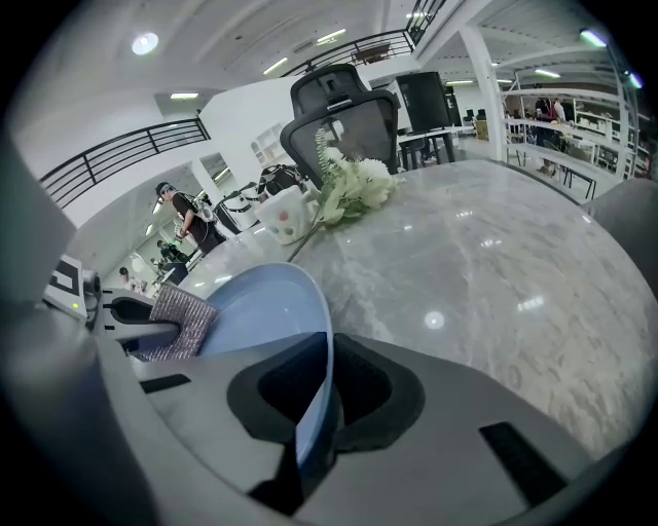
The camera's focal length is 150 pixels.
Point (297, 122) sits 496 millimetres from the camera.
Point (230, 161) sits 3220 millimetres from the camera.
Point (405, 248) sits 166 millimetres from the camera.
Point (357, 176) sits 248 millimetres from the camera.
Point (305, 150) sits 573 millimetres from the camera.
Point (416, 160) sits 1411 millimetres from the camera.
